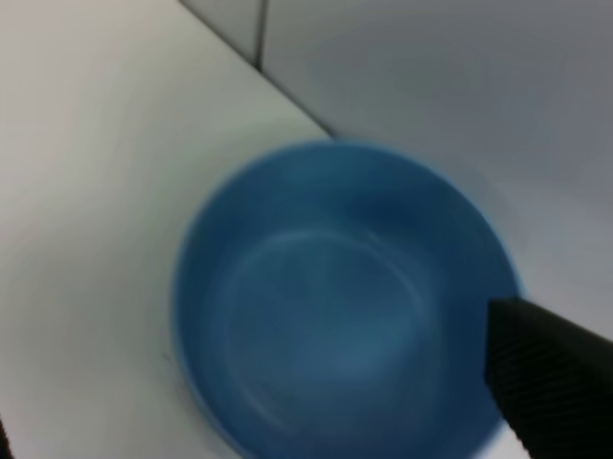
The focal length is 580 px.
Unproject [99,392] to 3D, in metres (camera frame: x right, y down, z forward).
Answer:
(-0.085, 0.066, 0.240)

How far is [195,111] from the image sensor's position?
32.3 centimetres

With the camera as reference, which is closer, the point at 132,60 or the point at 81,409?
the point at 81,409

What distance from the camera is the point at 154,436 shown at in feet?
0.770

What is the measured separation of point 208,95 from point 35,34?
103 mm

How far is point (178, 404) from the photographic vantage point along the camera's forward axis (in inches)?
9.60

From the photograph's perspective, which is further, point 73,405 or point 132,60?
point 132,60

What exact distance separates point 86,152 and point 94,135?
0.012m

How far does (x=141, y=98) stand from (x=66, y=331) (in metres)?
0.139

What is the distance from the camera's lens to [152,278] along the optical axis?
0.270m

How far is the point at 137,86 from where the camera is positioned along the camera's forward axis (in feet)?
1.069

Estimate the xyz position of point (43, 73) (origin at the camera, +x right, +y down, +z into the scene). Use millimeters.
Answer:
(-143, -88, 320)

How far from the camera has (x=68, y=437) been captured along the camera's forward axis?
231 mm

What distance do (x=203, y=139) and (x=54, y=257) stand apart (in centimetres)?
9.9

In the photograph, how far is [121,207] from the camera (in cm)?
29.0

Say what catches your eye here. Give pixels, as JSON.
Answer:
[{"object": "bowl", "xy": [335, 306]}]

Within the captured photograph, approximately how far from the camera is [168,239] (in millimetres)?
284
